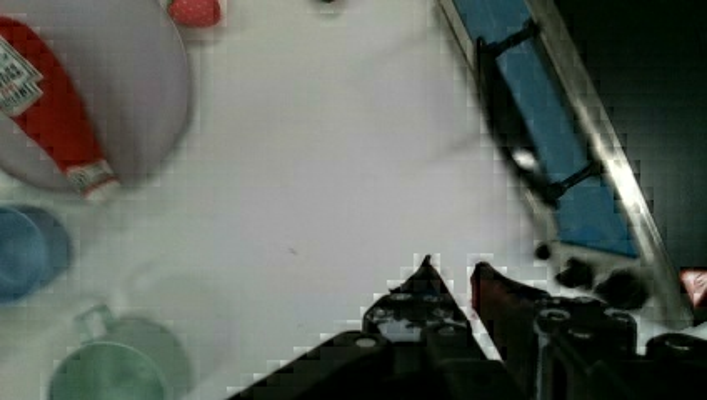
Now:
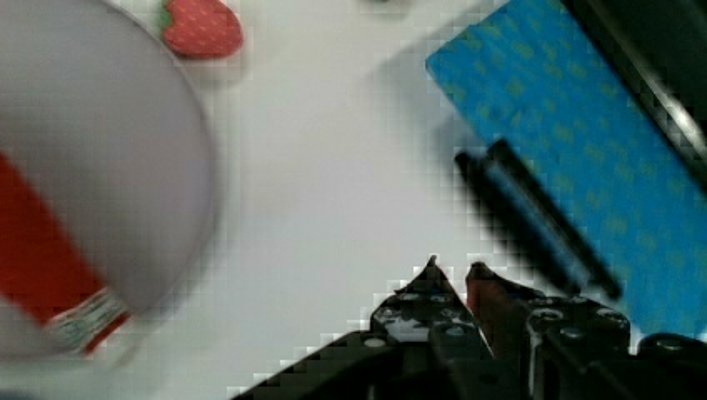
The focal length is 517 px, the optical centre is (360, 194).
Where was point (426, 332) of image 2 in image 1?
on the gripper
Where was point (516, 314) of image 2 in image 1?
on the gripper
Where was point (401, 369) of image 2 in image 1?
on the gripper
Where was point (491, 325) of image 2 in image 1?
on the gripper
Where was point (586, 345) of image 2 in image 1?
on the gripper
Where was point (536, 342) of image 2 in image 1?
on the gripper
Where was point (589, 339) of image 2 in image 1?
on the gripper
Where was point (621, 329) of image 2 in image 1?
on the gripper
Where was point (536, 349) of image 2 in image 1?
on the gripper
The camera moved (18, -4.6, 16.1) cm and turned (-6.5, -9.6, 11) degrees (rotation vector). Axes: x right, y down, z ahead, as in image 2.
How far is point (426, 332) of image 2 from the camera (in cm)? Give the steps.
Match in image 1: it moves with the camera, so can't triangulate
Depth ≈ 11.2 cm
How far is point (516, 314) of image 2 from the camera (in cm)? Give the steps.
Match in image 1: it moves with the camera, so can't triangulate
Depth ≈ 12.6 cm
